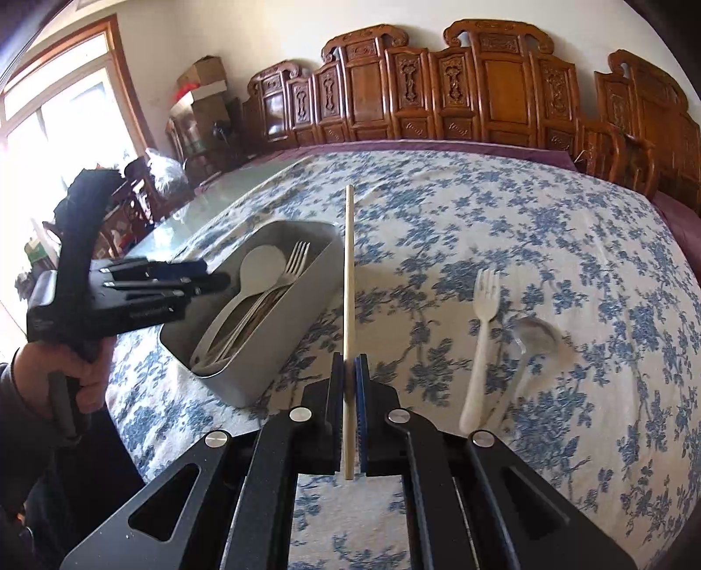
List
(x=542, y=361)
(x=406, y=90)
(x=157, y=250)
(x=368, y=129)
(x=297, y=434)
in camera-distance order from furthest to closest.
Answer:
(x=368, y=129), (x=406, y=90), (x=157, y=250), (x=542, y=361), (x=297, y=434)

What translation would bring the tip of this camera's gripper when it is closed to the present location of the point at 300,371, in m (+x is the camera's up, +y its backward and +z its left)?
(-0.030, -0.098, 0.043)

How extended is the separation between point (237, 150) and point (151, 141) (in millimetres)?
809

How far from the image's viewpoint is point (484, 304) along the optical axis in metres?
0.231

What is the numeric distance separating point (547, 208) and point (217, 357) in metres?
0.492

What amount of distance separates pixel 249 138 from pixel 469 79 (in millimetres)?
1611

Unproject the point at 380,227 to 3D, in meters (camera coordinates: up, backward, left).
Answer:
(0.094, -0.365, -0.044)

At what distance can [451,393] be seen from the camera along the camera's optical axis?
0.182 meters

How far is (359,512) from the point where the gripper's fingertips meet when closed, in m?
0.105

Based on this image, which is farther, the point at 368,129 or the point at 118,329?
the point at 368,129

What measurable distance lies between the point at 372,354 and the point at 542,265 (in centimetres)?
21.7

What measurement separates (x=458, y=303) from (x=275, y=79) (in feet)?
6.239

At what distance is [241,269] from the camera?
312 millimetres

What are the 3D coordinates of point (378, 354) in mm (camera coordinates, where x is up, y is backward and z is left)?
(-49, -224, -25)

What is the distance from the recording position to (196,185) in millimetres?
1531

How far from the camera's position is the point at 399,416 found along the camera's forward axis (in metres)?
0.078

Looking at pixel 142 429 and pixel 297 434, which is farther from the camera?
pixel 142 429

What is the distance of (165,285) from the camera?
156 millimetres

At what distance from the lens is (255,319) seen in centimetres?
28.1

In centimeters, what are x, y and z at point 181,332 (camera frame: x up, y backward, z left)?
(-3.9, -25.0, 18.1)

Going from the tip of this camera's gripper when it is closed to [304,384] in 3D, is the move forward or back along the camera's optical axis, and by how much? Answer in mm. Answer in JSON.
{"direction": "forward", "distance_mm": 88}

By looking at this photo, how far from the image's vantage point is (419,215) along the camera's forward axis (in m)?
0.365

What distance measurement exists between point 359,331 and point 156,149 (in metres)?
2.354

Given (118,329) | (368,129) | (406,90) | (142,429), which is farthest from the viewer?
(368,129)

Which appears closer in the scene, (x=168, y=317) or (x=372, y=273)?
(x=168, y=317)

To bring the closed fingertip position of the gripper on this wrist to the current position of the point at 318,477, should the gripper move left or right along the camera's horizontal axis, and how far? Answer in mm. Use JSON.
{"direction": "left", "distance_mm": 22}

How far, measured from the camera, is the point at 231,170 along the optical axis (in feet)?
4.985
